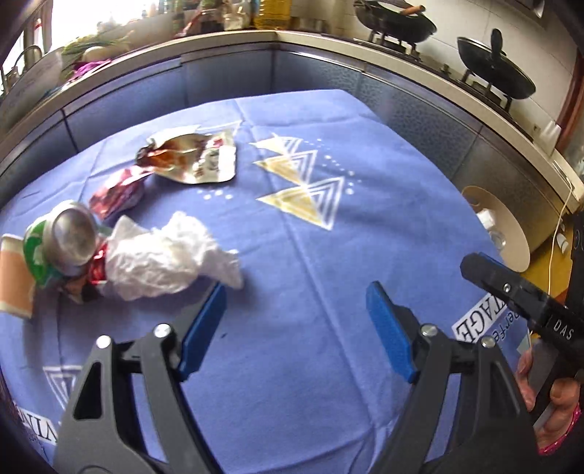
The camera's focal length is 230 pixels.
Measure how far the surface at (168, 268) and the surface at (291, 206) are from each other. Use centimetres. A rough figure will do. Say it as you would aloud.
twelve centimetres
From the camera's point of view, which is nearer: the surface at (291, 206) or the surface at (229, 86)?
the surface at (291, 206)
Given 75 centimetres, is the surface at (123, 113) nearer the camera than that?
yes
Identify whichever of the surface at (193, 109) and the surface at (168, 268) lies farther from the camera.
the surface at (193, 109)
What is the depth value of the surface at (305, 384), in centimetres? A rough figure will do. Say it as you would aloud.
thirteen centimetres
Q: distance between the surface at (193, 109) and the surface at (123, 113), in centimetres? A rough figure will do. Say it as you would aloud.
thirty-five centimetres
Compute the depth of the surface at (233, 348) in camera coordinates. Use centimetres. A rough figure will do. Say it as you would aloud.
fourteen centimetres
